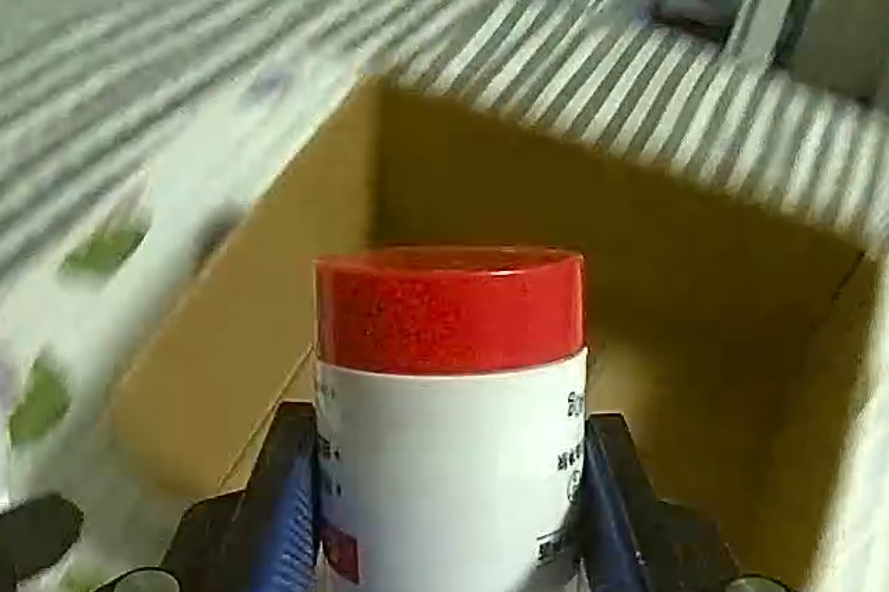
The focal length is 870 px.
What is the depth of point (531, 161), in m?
0.363
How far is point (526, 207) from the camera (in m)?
0.382
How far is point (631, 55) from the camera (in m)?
0.581
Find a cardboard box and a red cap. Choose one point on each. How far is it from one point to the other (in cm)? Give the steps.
Cardboard box: at (727, 319), depth ≈ 37.5 cm
Red cap: at (394, 306), depth ≈ 9.9 cm
Gap in the image plane ≈ 13.7 cm
Depth gap = 37.5 - 9.9 = 27.6 cm
Distance = √(gap in the image plane² + depth gap²) = √(13.7² + 27.6²) = 30.8 cm
